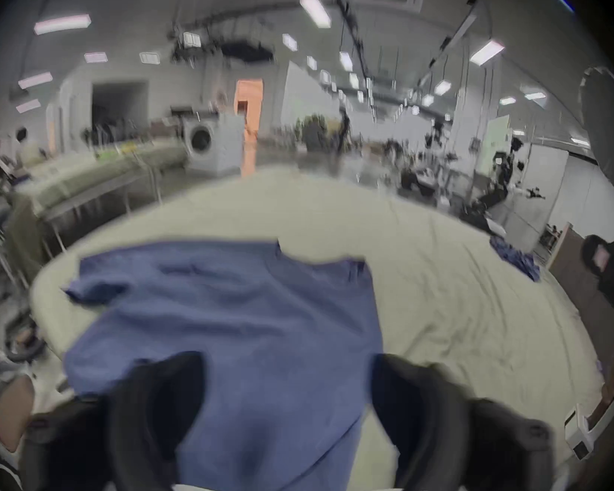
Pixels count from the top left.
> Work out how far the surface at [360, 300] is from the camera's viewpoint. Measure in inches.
Roughly 11.4in.
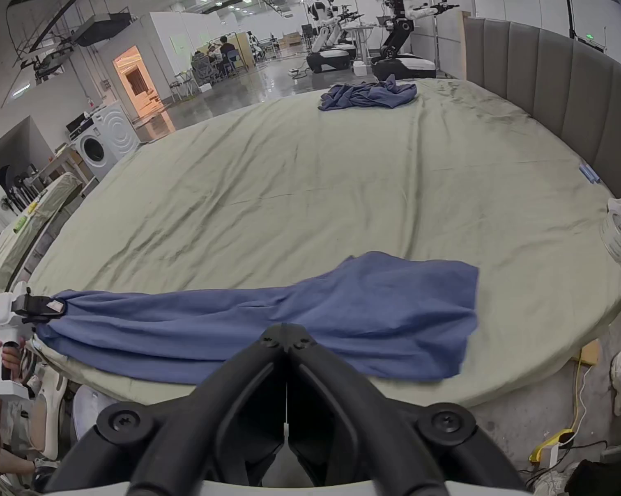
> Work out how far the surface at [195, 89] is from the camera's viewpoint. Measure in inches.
Roughly 191.4in.
